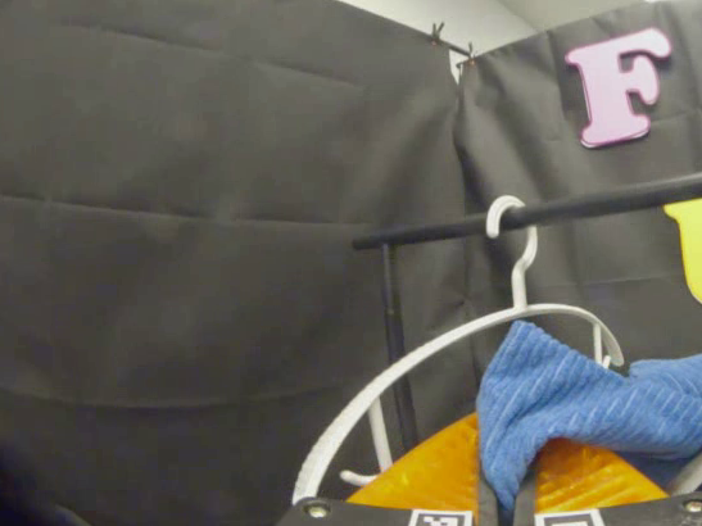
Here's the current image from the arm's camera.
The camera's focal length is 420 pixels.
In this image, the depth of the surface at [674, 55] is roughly 61.2 cm.
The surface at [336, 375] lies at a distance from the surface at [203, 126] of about 62.2 cm.
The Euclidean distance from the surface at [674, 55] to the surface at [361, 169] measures 83.1 cm.
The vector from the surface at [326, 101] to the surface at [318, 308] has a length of 54.4 cm.
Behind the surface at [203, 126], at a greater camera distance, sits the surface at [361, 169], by 15.6 cm.
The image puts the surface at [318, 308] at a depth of 82.8 cm.
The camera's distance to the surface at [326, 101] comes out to 93.4 cm.
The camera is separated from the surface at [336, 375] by 82.3 cm.
